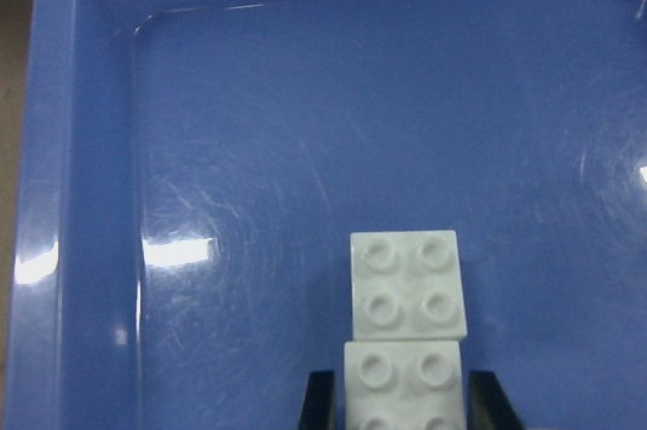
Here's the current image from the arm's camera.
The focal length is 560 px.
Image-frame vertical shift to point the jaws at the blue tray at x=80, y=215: up
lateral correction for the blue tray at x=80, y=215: left
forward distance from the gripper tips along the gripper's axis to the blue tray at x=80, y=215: 14 mm
